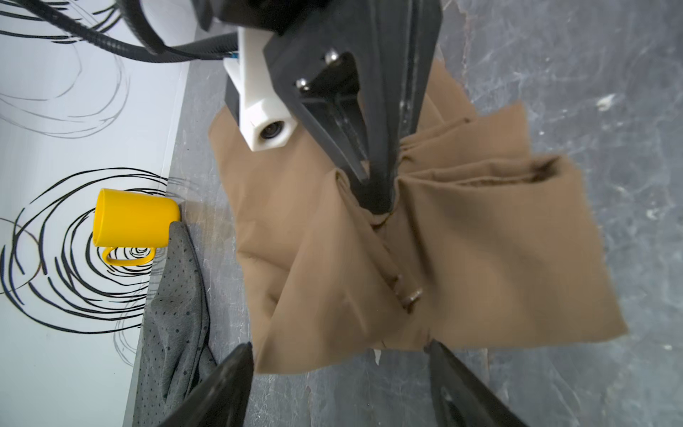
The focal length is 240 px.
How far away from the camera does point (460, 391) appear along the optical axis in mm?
69

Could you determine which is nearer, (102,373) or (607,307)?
(607,307)

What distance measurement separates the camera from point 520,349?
0.360 feet

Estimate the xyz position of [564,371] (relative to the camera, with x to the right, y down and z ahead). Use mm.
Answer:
(95, 62, 100)

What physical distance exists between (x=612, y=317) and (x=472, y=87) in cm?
11.6

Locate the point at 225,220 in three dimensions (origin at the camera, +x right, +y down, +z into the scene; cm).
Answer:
(-14.1, 0.7, 29.7)

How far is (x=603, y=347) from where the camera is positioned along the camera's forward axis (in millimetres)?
94

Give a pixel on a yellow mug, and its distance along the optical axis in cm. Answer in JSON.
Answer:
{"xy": [132, 218], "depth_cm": 33.6}

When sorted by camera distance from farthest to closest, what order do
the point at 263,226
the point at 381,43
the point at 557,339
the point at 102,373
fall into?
1. the point at 102,373
2. the point at 263,226
3. the point at 557,339
4. the point at 381,43

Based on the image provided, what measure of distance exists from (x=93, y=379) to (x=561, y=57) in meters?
0.797

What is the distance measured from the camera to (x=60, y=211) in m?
0.401

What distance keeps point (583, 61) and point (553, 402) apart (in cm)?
14.0

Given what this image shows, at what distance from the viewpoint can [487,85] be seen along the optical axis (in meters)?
0.129

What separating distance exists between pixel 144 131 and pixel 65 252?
238mm

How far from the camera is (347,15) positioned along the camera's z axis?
3.18 inches

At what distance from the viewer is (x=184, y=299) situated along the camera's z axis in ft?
1.055

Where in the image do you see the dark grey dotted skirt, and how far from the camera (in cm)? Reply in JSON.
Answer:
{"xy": [173, 333], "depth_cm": 28.5}

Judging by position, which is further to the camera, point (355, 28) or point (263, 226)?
point (263, 226)

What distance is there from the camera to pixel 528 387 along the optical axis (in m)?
0.107
